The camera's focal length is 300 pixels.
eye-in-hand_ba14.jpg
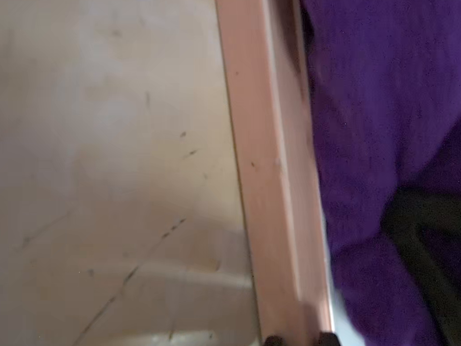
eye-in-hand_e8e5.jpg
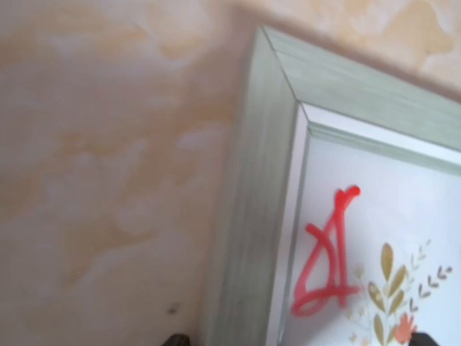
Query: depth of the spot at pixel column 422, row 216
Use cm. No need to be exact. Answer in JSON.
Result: {"result_cm": 12}
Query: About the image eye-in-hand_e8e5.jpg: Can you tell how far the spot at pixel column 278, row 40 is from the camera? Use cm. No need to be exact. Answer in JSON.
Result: {"result_cm": 10}
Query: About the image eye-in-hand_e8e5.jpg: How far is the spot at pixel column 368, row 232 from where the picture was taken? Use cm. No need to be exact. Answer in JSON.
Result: {"result_cm": 11}
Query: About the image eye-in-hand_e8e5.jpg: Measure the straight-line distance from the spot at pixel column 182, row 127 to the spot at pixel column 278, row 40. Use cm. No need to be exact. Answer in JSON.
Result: {"result_cm": 4}
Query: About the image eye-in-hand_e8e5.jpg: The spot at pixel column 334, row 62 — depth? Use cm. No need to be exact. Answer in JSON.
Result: {"result_cm": 10}
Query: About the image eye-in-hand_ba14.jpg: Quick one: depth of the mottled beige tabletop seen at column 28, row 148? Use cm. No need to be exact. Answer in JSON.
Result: {"result_cm": 7}
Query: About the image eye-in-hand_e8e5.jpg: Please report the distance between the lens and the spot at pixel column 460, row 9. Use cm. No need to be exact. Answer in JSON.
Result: {"result_cm": 12}
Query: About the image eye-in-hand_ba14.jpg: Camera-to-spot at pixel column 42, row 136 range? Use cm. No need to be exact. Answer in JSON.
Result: {"result_cm": 7}
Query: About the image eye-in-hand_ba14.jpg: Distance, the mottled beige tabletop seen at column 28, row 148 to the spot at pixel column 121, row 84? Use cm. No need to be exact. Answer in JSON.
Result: {"result_cm": 2}
